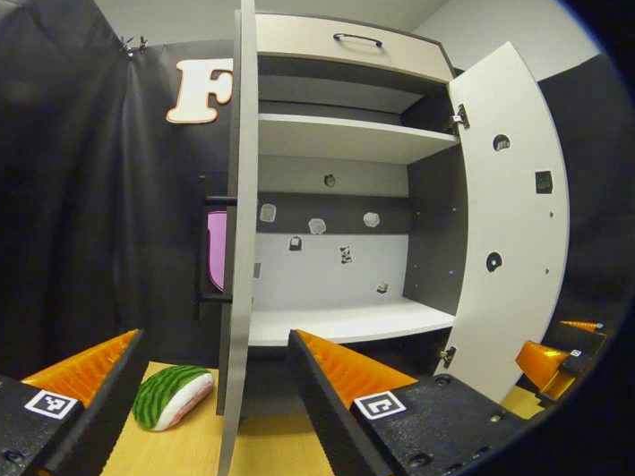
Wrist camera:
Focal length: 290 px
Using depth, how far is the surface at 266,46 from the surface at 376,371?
It's about 57.7 cm.
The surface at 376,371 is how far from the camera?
Approximately 11.6 cm.
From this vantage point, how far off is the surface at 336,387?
Roughly 10.6 cm.
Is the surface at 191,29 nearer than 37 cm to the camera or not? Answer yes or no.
No.
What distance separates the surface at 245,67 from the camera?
About 20.8 cm from the camera.
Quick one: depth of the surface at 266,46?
I'd say 42.8 cm.
